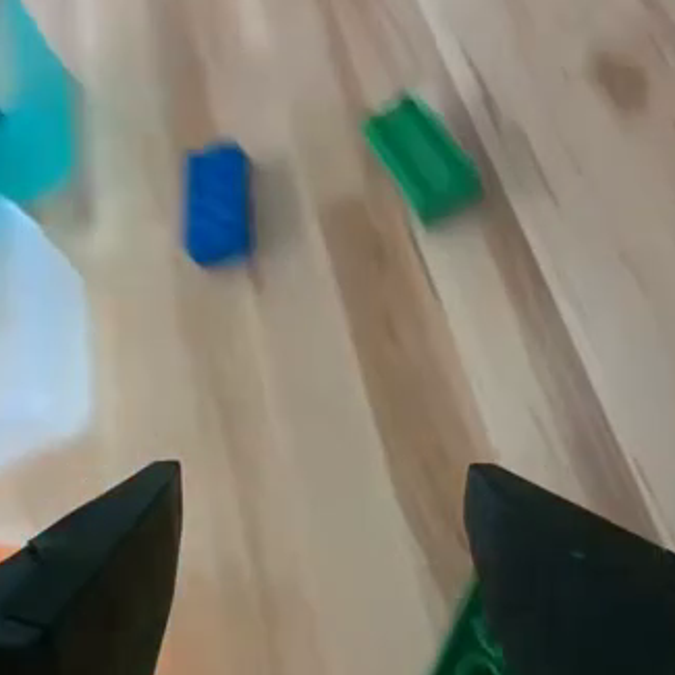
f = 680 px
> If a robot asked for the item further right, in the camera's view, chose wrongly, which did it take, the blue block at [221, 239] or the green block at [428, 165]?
the blue block
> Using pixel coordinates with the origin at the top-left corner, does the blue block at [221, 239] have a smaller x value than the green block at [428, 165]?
yes
